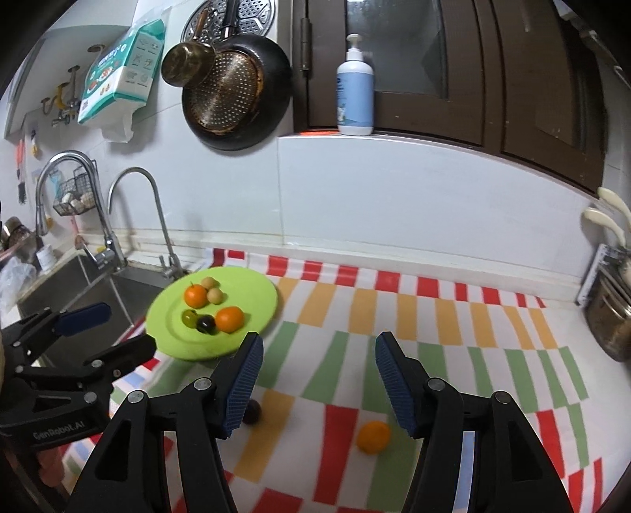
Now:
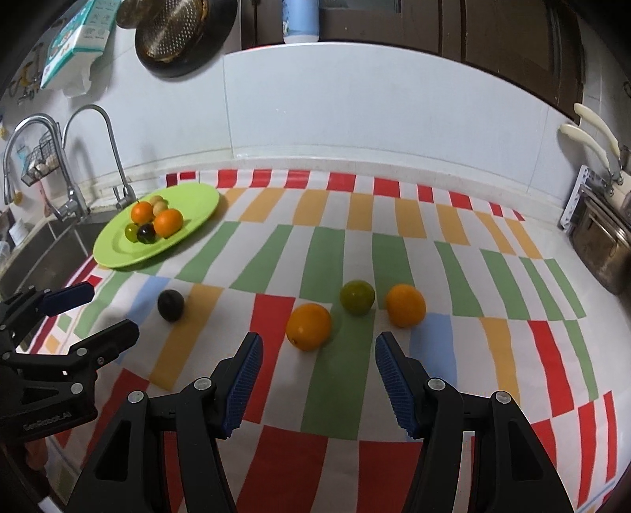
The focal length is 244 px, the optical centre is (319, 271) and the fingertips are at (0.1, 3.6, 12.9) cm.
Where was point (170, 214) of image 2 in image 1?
[233, 312]
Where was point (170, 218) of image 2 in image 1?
[233, 317]
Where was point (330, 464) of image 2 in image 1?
out of view
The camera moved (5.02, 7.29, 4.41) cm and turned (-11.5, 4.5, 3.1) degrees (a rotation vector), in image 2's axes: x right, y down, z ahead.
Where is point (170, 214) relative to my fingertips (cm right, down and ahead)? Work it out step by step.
In image 1: (233, 312)
Lens distortion: too large to triangulate
Depth by eye ≈ 26.0 cm
Right of the camera ≈ -18.7 cm
Down from the camera ≈ -7.2 cm
From the fingertips = (right, down, depth) − fingertips = (-18.7, -7.2, 26.0) − (0.1, 3.6, 12.9) = (-18.8, -10.8, 13.1) cm
Between the fingers? no
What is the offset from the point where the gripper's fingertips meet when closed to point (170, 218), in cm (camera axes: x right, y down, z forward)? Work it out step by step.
In image 1: (233, 317)
Lens distortion: too large to triangulate
Depth by eye ≈ 25.8 cm
Right of the camera ≈ -18.6 cm
Down from the camera ≈ -6.6 cm
From the fingertips = (right, down, depth) − fingertips = (-18.6, -6.6, 25.8) − (0.1, 3.6, 12.9) = (-18.7, -10.2, 12.9) cm
Between the fingers? no
